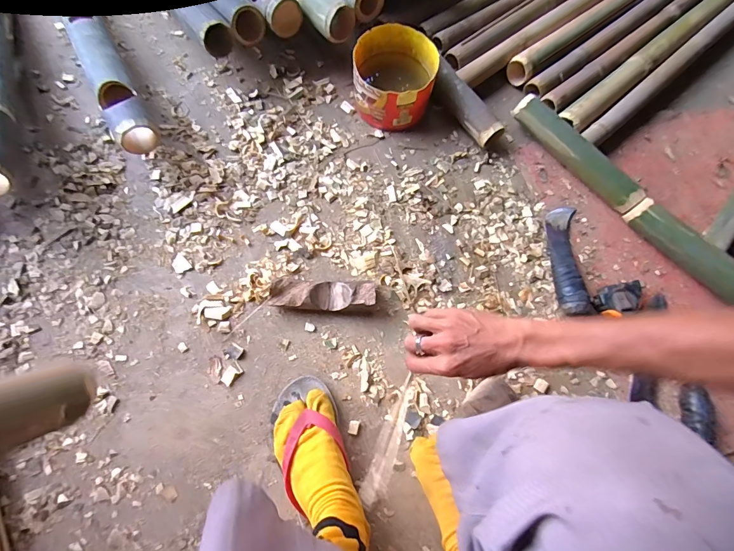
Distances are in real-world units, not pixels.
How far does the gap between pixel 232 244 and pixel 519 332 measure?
1.500 feet

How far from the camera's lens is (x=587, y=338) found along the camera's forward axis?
319 millimetres

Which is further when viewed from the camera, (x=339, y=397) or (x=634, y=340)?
(x=339, y=397)

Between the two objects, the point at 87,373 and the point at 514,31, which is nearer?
the point at 87,373

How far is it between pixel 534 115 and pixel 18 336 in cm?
89.6

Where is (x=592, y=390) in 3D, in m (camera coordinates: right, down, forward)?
(0.346, 0.177, 0.564)

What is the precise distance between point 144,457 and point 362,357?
0.331 meters

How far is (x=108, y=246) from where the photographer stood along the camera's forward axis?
58.7 centimetres

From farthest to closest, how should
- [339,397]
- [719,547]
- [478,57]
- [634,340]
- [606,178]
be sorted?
[478,57], [606,178], [339,397], [634,340], [719,547]

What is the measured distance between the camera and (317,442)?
475mm

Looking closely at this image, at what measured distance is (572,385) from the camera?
56.6 centimetres

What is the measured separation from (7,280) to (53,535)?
362 millimetres

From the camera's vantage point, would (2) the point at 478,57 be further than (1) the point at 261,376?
Yes

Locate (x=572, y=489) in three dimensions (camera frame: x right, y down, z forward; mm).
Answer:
(85, 88, 151)

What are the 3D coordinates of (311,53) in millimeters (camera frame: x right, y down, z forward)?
(-112, -448, 738)

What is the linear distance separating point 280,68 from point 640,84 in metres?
0.712

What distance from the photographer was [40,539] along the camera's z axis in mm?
467

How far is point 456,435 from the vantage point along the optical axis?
36.5 centimetres

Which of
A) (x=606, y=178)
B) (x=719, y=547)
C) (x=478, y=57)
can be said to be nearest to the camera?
(x=719, y=547)

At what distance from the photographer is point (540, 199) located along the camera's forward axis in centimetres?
66.6

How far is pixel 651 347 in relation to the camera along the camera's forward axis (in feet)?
0.956

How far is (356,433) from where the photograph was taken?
0.531 m

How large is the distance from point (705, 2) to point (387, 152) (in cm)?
82.3
